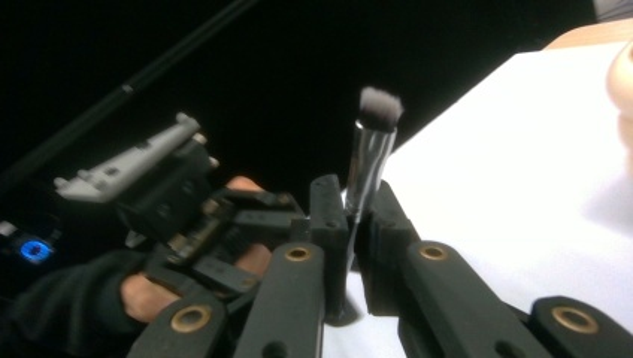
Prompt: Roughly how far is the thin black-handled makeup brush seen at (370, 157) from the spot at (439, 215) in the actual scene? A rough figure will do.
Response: 29 centimeters

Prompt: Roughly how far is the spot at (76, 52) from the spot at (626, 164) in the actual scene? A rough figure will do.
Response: 116 centimeters

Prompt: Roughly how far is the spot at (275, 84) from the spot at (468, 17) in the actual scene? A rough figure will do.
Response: 69 centimeters

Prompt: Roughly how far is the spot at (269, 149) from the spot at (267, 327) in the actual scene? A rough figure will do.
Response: 102 centimeters

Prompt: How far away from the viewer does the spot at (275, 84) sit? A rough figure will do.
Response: 100 centimeters

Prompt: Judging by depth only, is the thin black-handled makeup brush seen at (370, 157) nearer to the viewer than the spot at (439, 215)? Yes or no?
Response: yes

